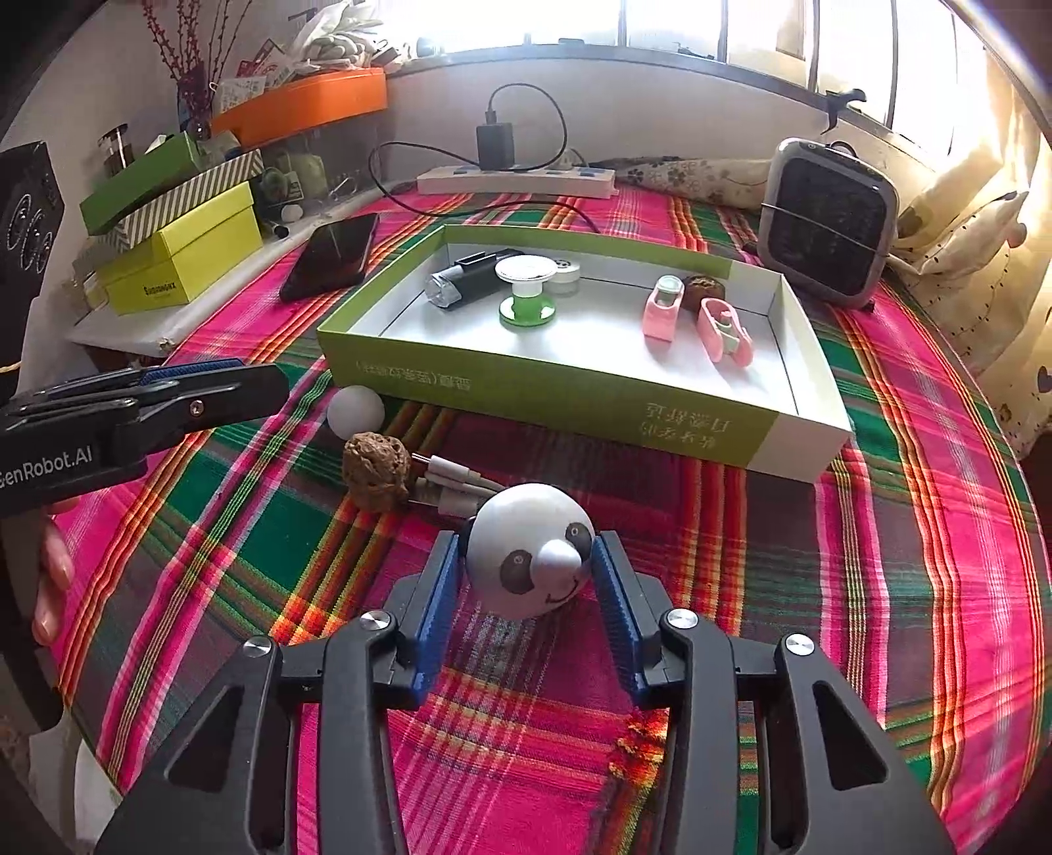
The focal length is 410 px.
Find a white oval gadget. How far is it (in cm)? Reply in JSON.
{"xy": [527, 559], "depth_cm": 11.0}
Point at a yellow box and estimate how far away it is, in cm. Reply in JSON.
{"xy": [217, 227], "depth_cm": 32.3}
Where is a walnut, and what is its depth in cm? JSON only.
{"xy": [378, 461], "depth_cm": 13.7}
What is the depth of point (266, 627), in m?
0.12
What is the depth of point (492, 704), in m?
0.10
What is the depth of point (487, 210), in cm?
39.0
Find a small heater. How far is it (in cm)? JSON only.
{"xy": [827, 221], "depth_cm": 21.7}
